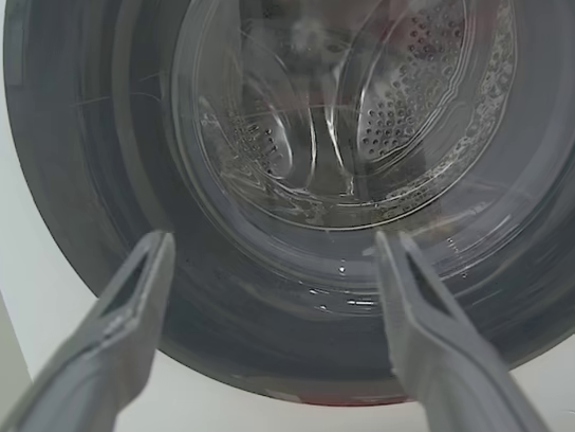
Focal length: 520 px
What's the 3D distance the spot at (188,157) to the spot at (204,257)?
Approximately 76 mm.

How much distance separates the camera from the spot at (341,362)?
Approximately 424 mm.

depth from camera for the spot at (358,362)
Approximately 426 mm.

